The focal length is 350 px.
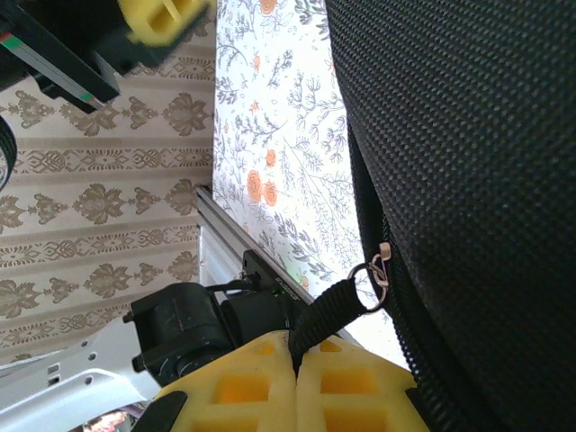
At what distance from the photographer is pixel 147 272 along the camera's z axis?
2.079 ft

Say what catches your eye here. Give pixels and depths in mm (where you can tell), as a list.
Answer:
- metal ring (364, 274)
- black pull strap (326, 313): 78 mm

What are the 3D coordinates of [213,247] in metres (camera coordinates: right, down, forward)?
(-0.127, 0.052, 0.583)

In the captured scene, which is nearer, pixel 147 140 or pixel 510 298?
pixel 510 298

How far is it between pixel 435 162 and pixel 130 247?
2.033 feet

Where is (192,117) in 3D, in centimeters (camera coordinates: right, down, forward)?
(-16.1, -16.0, 57.2)

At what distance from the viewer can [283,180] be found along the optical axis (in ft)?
1.20

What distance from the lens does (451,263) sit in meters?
0.06

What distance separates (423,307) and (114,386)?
0.944 ft

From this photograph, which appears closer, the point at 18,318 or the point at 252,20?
the point at 252,20

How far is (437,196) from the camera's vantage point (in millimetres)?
63

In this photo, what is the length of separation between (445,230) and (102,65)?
0.14 m

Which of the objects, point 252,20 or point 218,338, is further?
point 252,20

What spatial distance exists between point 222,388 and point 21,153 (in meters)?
0.55

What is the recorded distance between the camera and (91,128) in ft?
1.65

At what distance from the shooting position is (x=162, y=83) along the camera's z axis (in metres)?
0.53

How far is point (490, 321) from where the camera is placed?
0.186 feet

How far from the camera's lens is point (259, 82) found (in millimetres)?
382
